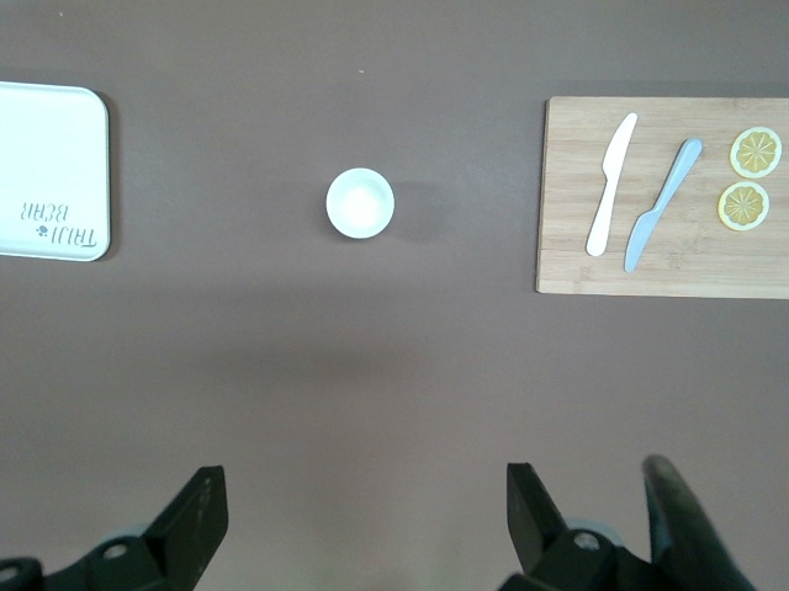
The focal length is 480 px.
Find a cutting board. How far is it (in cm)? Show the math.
Location: (694, 257)
Edge pixels: (662, 294), (664, 97)
Apparent span = √((664 − 662)² + (294 − 97)²) = 197 px
Actual span ≈ 23.6 cm
Distance = focal length × actual span / apparent span = 480 × 23.6 / 197 = 57.5 cm
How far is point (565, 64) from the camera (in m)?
0.574
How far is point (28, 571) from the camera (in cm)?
9.7
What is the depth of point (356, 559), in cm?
68.2
